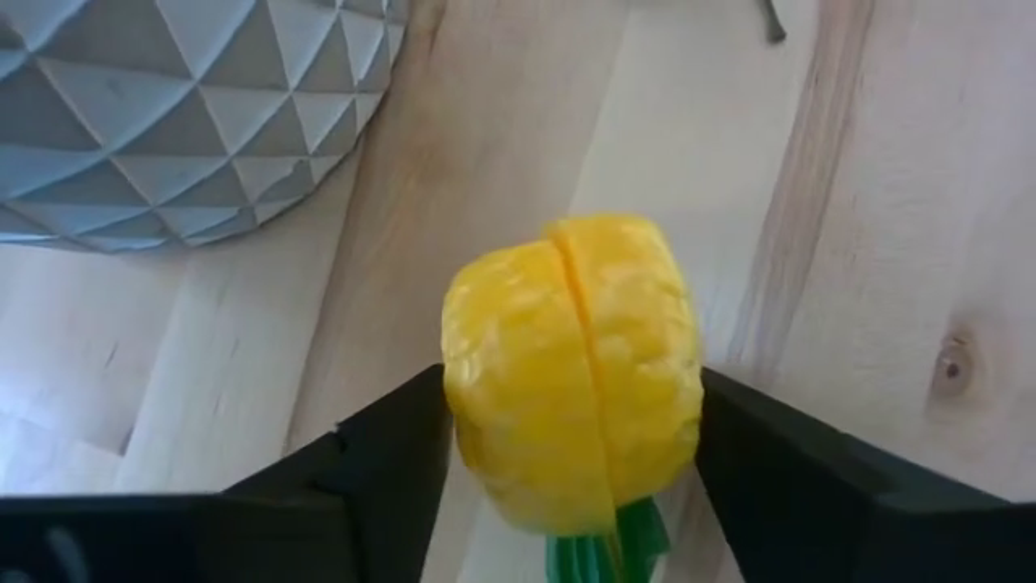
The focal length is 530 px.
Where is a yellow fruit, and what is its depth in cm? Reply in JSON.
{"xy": [573, 347], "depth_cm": 8.2}
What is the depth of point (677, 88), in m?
0.124
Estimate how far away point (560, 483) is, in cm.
8.5
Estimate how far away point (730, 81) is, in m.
0.123
